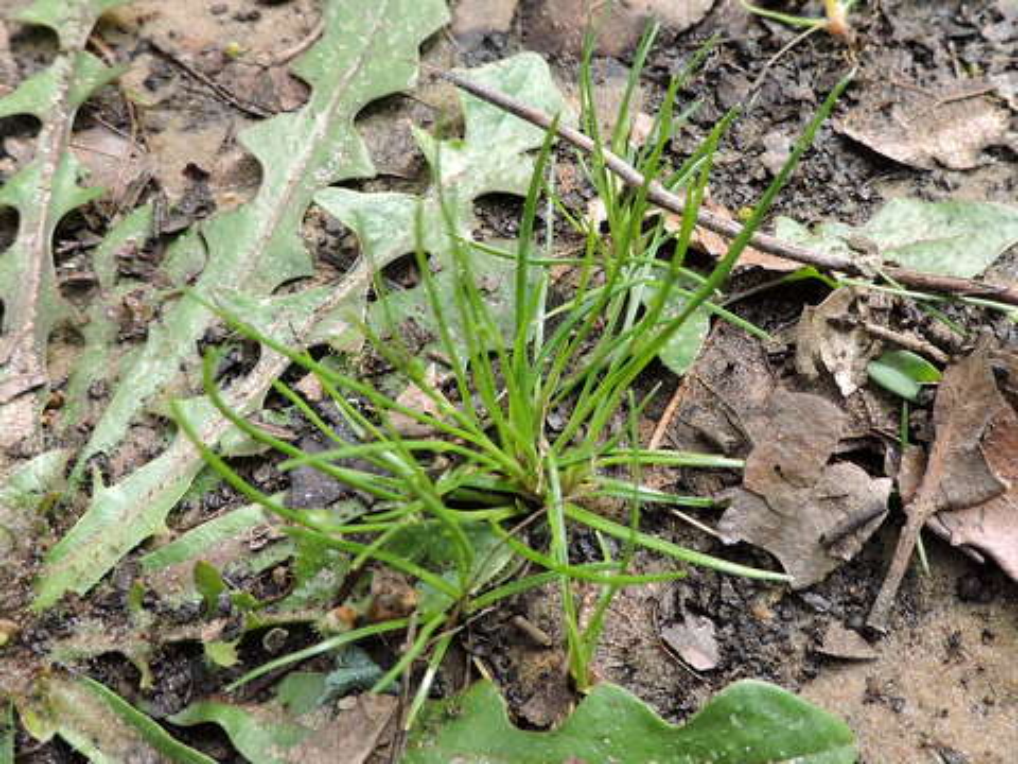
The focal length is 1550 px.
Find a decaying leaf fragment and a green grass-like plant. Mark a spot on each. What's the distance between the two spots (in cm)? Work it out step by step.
Decaying leaf fragment: at (957, 463), depth ≈ 23.1 cm
Green grass-like plant: at (507, 404), depth ≈ 24.2 cm
Gap in the image plane ≈ 6.8 cm
Depth gap = 24.2 - 23.1 = 1.1 cm
Distance = √(gap in the image plane² + depth gap²) = √(6.8² + 1.1²) = 6.9 cm
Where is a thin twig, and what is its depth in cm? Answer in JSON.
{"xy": [213, 83], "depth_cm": 29.1}
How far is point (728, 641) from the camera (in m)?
0.227
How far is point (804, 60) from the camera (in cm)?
28.9
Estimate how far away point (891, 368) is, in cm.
24.4
